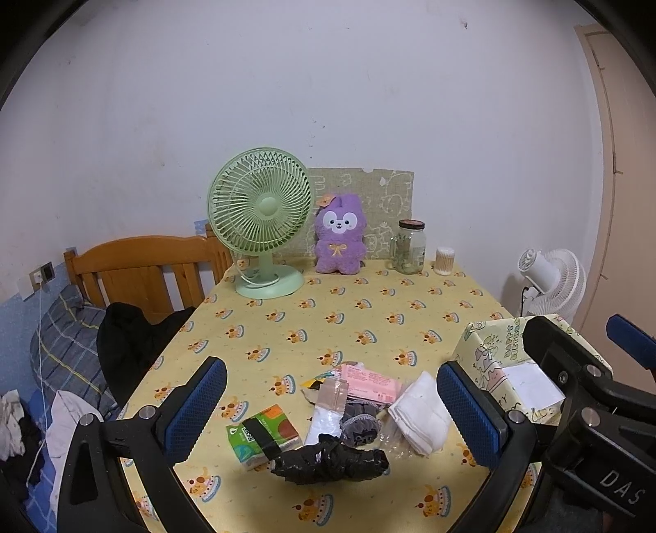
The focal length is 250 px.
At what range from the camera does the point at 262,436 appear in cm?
22.2

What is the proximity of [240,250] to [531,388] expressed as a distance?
22.17 inches

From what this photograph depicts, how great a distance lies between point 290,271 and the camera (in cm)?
64.2

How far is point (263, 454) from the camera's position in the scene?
20.9 centimetres

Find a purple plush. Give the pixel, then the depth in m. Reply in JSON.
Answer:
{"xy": [340, 236], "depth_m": 0.638}

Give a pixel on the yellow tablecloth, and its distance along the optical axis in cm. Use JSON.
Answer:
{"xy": [328, 320], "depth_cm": 47.2}

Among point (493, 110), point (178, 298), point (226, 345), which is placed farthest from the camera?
point (178, 298)

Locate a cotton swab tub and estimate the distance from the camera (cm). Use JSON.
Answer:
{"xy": [444, 260], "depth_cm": 65.0}

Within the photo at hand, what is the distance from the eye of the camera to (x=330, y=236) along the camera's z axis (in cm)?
64.5

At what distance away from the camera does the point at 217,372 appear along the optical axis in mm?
97

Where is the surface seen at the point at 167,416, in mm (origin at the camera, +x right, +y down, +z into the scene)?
(-53, 42, 61)

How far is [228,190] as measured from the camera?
15.85 inches

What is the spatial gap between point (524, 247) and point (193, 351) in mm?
1079

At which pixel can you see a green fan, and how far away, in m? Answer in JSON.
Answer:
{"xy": [260, 220], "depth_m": 0.439}

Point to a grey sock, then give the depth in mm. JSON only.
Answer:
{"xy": [361, 427], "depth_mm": 225}

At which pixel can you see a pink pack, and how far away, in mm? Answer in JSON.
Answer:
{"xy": [369, 385], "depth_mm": 279}

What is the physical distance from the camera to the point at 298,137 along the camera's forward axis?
0.615 m

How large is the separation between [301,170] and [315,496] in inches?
20.24

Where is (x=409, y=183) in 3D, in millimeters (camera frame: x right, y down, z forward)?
(232, -303, 677)

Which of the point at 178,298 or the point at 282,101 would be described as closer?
the point at 282,101

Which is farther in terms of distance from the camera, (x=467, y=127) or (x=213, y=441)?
(x=467, y=127)

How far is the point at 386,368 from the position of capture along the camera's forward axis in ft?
1.149

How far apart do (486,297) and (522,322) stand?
0.285 m
